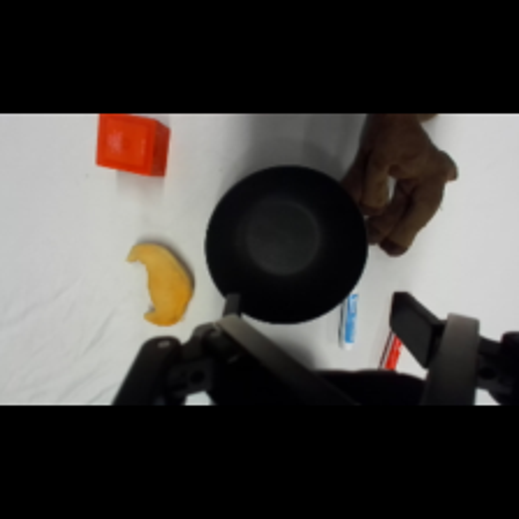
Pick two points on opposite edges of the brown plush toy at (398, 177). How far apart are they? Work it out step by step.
Actual span ≈ 10.5 cm
Endpoints: (357, 153), (439, 202)
Span in the image = √((439 − 357)² + (202 − 153)²) = 96 px
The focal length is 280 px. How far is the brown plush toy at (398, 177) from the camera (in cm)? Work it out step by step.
Distance = focal length × actual span ÷ span in the image = 280 × 10.5 ÷ 96 = 30.6 cm
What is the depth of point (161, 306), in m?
0.35
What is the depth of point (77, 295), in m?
0.37
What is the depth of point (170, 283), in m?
0.34
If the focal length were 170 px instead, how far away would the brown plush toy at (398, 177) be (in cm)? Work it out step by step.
Distance = focal length × actual span ÷ span in the image = 170 × 10.5 ÷ 96 = 18.6 cm
